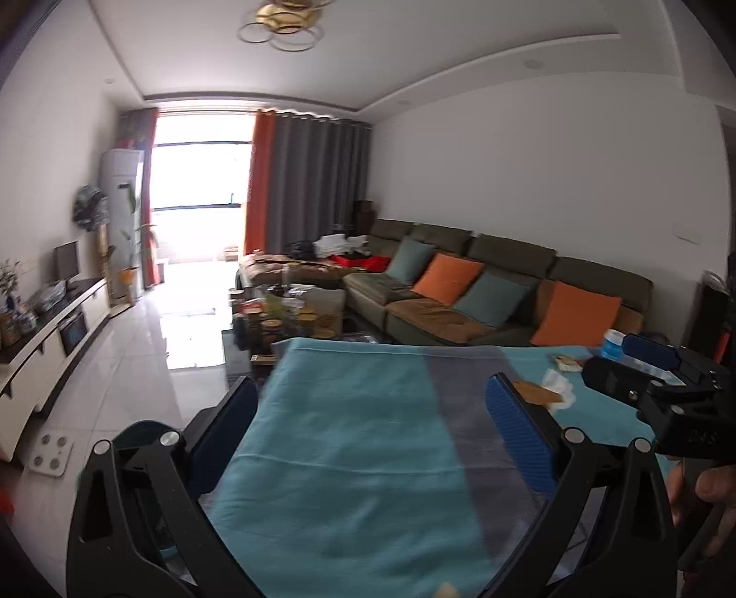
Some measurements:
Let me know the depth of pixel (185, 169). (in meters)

3.033

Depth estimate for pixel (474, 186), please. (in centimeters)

232.4

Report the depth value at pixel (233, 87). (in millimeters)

2285

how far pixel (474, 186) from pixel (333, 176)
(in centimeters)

213.0

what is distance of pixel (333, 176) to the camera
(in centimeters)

369.7

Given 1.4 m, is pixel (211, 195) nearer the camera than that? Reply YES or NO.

NO.

